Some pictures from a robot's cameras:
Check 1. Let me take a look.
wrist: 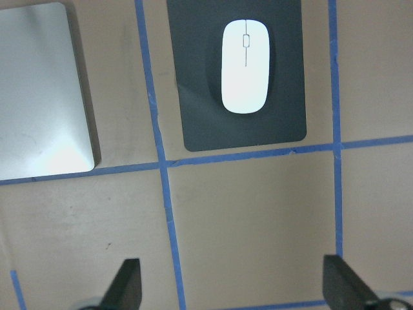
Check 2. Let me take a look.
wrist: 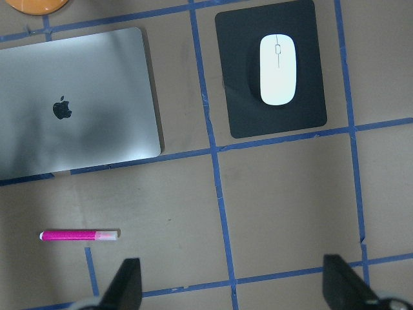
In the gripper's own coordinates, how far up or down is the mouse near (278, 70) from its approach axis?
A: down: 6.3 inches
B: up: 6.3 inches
B
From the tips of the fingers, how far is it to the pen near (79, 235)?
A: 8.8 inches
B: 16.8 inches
B
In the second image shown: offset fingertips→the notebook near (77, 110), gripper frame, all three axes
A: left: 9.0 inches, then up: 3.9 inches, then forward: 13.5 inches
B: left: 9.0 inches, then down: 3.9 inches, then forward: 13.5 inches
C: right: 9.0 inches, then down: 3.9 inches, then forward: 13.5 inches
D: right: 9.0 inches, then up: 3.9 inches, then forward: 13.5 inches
A
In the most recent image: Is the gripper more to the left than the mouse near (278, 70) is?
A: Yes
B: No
A
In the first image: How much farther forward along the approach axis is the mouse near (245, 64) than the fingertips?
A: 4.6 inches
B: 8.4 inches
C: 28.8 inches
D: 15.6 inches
B
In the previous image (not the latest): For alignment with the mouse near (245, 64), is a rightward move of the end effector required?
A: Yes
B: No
A
